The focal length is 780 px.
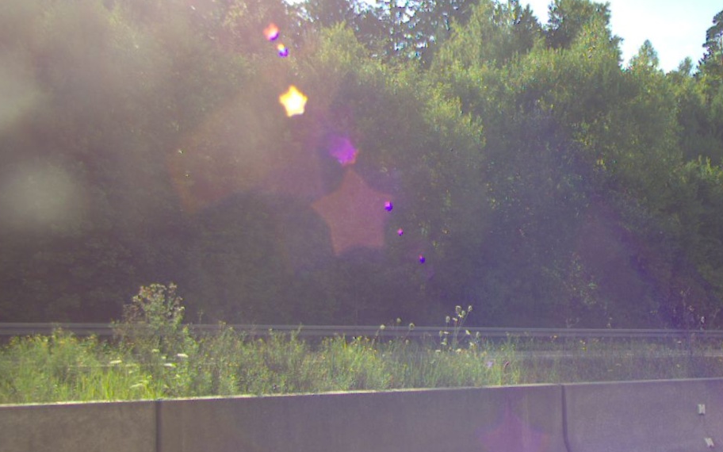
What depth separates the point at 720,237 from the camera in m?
40.1

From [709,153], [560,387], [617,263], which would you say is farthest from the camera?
[709,153]

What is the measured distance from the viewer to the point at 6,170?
2509 centimetres

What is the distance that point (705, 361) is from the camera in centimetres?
857

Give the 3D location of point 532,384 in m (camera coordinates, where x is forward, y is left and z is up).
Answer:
(6.74, -1.52, -1.36)

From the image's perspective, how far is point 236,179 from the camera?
2804cm

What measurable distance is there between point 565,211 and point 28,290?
20.4 metres

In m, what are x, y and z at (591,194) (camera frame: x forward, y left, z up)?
(33.32, -9.99, 1.35)

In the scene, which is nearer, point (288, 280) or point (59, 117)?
point (59, 117)

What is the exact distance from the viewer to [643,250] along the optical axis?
111 feet

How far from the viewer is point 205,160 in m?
27.0

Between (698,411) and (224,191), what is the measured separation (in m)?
23.6

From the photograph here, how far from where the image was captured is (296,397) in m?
5.88

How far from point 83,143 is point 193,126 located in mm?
5434

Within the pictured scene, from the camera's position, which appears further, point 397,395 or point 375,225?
point 375,225

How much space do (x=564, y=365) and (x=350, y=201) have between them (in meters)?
20.7

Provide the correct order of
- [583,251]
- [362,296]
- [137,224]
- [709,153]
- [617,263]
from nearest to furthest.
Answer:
[137,224] < [362,296] < [583,251] < [617,263] < [709,153]

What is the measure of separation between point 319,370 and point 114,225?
20.5 meters

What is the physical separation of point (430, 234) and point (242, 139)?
7.77 metres

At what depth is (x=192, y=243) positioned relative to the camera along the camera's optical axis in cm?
2686

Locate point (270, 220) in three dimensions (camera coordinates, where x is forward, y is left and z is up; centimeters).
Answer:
(2962, 327, 15)

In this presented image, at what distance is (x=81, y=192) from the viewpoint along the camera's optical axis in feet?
81.3

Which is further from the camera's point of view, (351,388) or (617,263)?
(617,263)
